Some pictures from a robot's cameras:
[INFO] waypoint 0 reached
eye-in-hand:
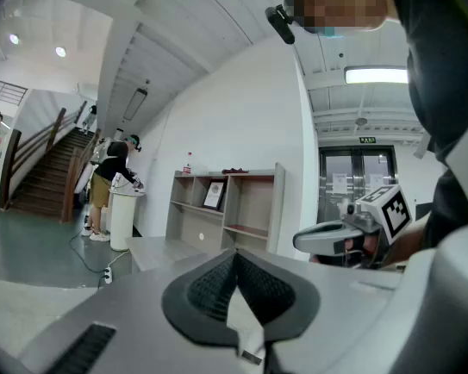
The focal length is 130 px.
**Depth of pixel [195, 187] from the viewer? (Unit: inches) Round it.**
35

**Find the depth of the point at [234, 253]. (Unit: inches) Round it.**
4

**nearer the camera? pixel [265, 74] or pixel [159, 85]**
pixel [265, 74]

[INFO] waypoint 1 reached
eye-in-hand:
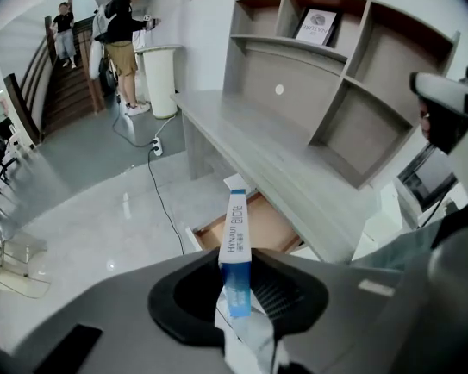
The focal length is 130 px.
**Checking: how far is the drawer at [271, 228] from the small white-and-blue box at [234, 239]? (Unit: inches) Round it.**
12

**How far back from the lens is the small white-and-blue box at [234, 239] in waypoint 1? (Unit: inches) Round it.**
4

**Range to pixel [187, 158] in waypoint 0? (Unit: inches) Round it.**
44

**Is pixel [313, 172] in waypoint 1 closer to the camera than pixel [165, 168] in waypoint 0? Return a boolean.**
True

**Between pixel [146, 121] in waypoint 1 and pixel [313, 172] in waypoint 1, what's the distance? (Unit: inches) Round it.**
65

